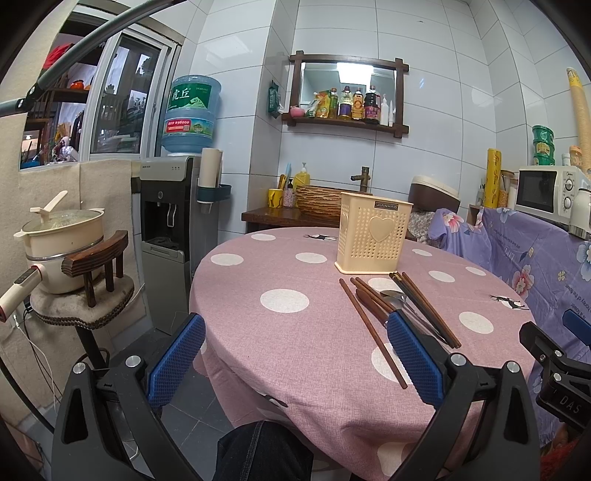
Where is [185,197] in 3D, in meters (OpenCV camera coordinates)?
(-0.454, -0.209, 0.837)

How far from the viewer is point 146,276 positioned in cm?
99.4

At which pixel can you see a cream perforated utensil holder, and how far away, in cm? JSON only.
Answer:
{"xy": [373, 235], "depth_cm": 41.8}

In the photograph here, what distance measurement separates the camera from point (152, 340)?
1005 millimetres

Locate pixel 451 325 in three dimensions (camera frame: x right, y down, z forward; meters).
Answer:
(0.234, 0.115, 0.268)

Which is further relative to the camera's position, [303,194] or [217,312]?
[303,194]

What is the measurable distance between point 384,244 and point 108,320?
64.5 cm

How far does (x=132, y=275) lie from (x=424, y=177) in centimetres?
160.9

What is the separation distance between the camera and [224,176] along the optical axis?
1064 mm

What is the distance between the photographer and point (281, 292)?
349 millimetres

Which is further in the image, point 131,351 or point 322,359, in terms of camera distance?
point 131,351

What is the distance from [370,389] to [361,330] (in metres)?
0.10

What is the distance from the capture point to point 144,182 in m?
0.86

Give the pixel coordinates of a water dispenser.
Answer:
[174, 207]

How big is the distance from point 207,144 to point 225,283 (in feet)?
2.84

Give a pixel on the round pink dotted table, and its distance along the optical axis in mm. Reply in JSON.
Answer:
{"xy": [281, 333], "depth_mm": 250}

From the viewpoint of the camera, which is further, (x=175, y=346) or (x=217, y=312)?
(x=217, y=312)

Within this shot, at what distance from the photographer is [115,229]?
788mm

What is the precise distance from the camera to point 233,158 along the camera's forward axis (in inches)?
40.47

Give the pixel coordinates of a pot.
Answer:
(63,237)

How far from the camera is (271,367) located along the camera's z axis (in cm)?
19.6
